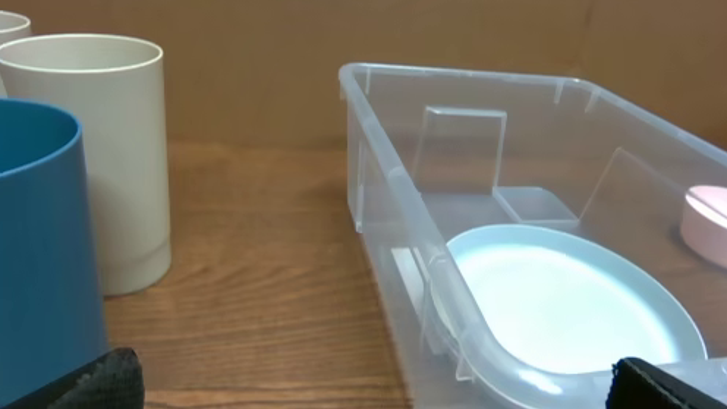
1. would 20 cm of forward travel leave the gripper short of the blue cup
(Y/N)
N.
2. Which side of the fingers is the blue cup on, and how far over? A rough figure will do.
15 cm left.
